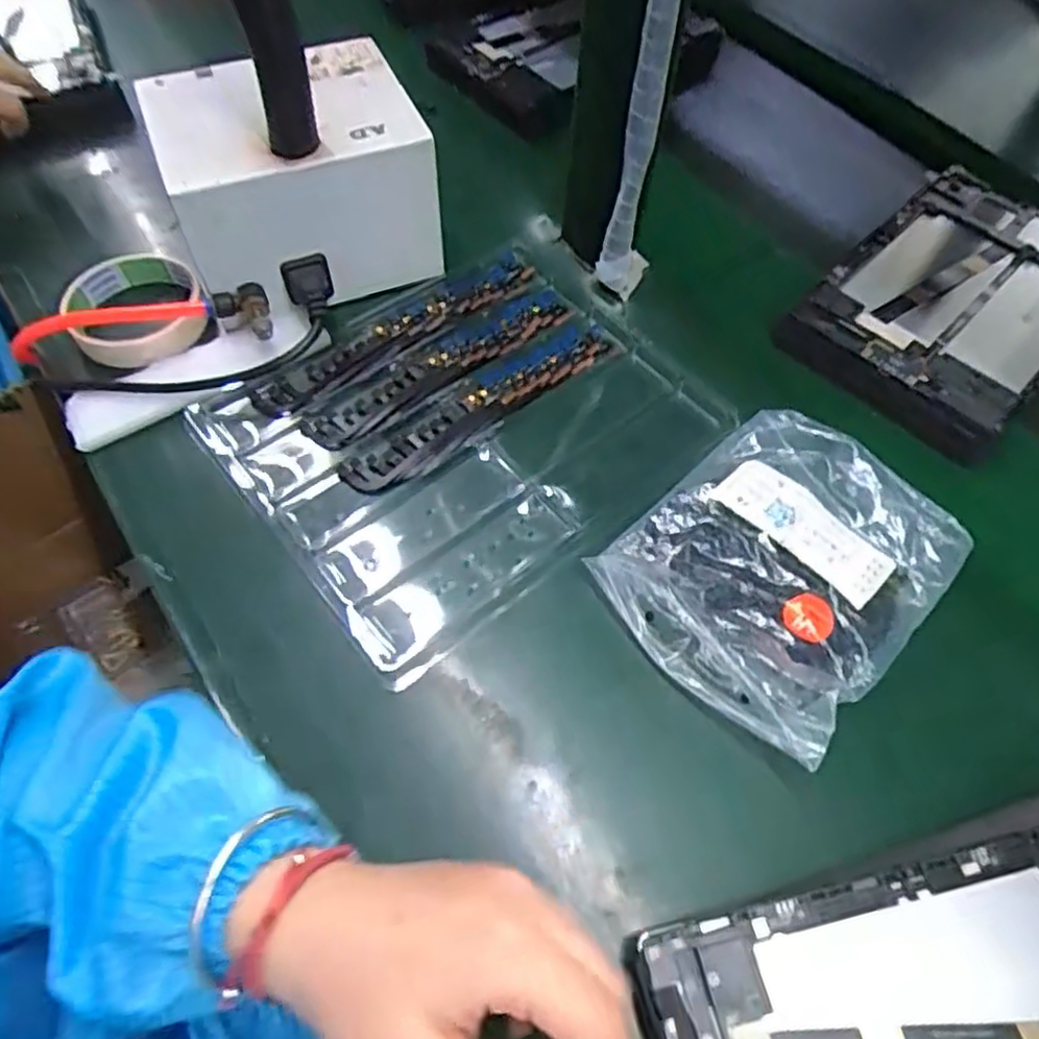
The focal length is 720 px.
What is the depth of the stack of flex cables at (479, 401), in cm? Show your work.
Opposite edges: (353, 488), (599, 330)
Physical span ~ 18.3 cm
Apparent span = sqrt((599 - 353)**2 + (488 - 330)**2) = 292 px
Distance = focal length * physical span / apparent span = 720 * 18.3 / 292 = 45.1 cm
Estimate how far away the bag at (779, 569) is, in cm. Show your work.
Opposite edges: (661, 498), (891, 666)
Physical span ~ 15.3 cm
Apparent span = sqrt((891 - 661)**2 + (666 - 498)**2) = 285 px
Distance = focal length * physical span / apparent span = 720 * 15.3 / 285 = 38.7 cm
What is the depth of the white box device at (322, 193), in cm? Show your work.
Opposite edges: (169, 201), (436, 148)
Physical span ~ 17.9 cm
Apparent span = sqrt((436 - 169)**2 + (201 - 148)**2) = 272 px
Distance = focal length * physical span / apparent span = 720 * 17.9 / 272 = 47.4 cm
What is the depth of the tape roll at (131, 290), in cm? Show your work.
Opposite edges: (60, 299), (201, 299)
Physical span ~ 9.3 cm
Apparent span = 201 - 60 = 141 px
Distance = focal length * physical span / apparent span = 720 * 9.3 / 141 = 47.5 cm
